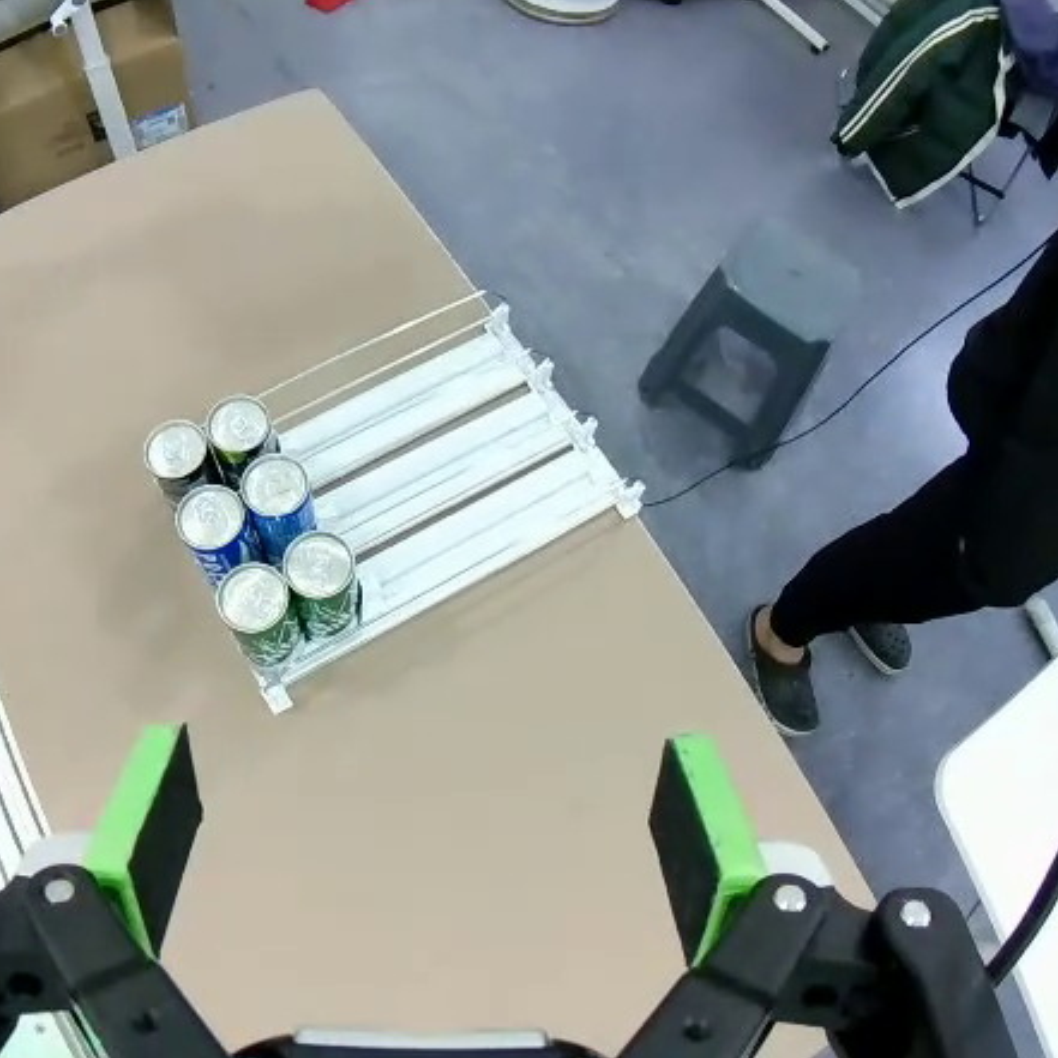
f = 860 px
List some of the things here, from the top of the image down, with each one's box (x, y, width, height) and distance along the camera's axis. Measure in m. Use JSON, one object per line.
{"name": "gray step stool", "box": [638, 221, 223, 249], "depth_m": 1.482}
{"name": "white plastic rack", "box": [254, 295, 389, 418], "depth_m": 0.799}
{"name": "black soda can", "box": [144, 420, 77, 89], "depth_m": 0.663}
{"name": "blue soda can", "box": [240, 453, 77, 113], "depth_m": 0.635}
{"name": "blue soda can", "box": [175, 485, 82, 100], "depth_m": 0.623}

